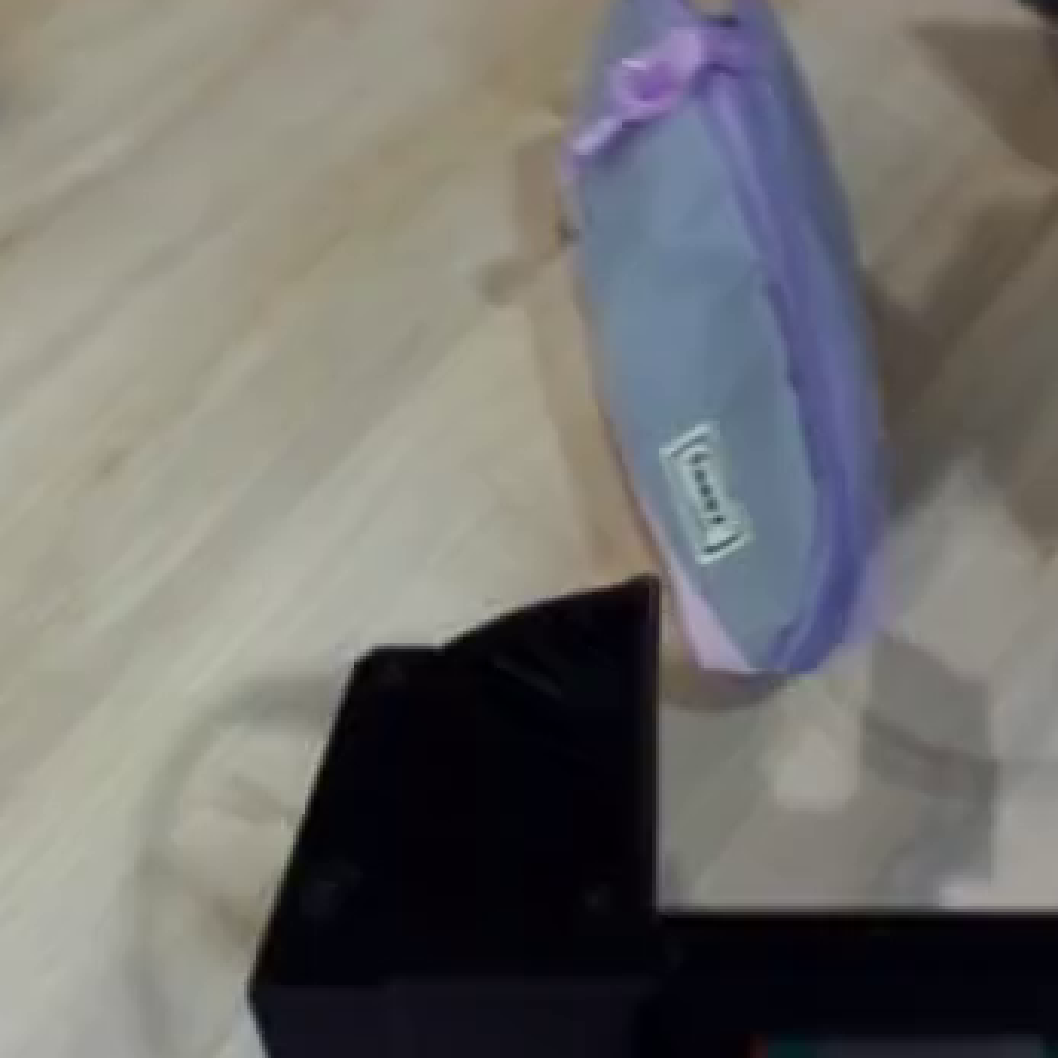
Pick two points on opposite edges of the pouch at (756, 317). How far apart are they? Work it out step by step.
Physical size ≈ 9.1 cm
Opposite edges: (588, 348), (861, 298)
Size in pixels = sqrt((861 - 588)^2 + (348 - 298)^2) = 278 px
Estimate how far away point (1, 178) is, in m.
0.386
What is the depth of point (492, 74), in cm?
42.1
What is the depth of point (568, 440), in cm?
39.0
